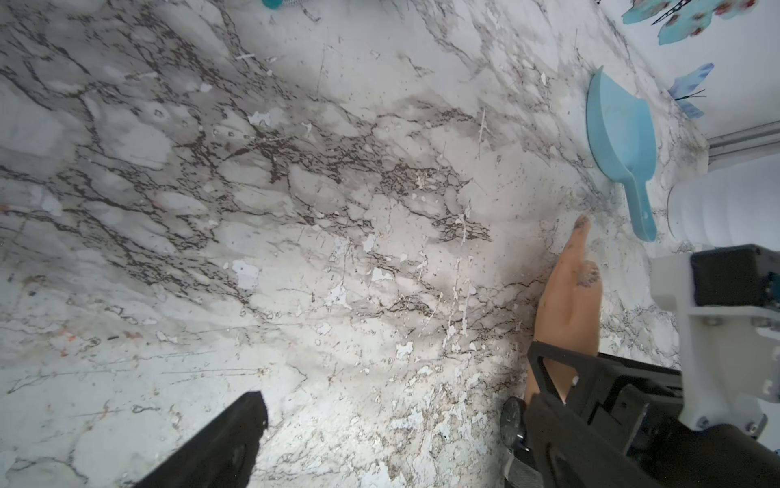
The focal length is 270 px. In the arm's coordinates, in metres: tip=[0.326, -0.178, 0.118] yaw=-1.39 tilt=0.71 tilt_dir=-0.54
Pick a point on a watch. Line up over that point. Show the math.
Watch: pixel (511, 420)
Spot straight below the gripper: (316, 333)
Offset right in the image: about 0.172 m
Offset up in the image: about -0.089 m
Image right, in the arm's axes = (cos(yaw), sin(yaw)) = (cos(-1.39), sin(-1.39)) = (0.180, -0.984)
Image up, in the arm's axes = (-sin(yaw), cos(yaw)) = (0.984, 0.180)
Move = offset right * image right + offset up * image up = 0.172 * (0.180, -0.984) + (-0.089) * (0.984, 0.180) = (-0.057, -0.185) m
New position = tip + move = (0.326, -0.178) + (-0.057, -0.185) = (0.269, -0.363) m
Distance to move = sqrt((-0.057)^2 + (-0.185)^2) = 0.194 m
Lined up to begin with (within 0.02 m)? 0.194 >= 0.02, so no
